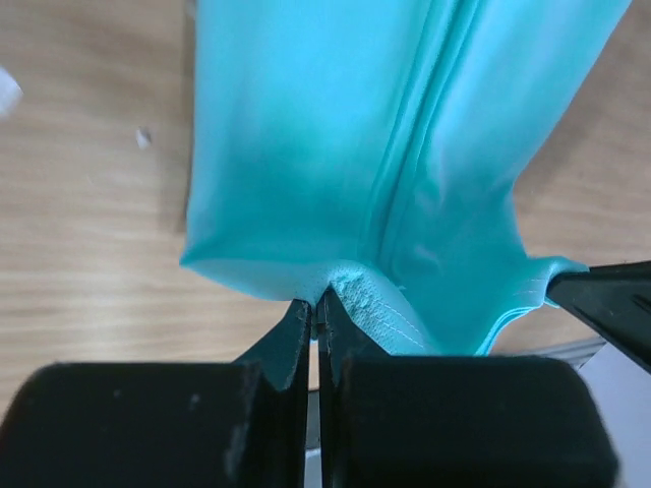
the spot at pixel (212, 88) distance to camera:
0.158 metres
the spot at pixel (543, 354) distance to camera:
0.567 metres
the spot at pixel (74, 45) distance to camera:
0.136 metres
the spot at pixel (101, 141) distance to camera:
0.159 metres
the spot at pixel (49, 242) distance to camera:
0.176 metres
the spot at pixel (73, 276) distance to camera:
0.191 metres
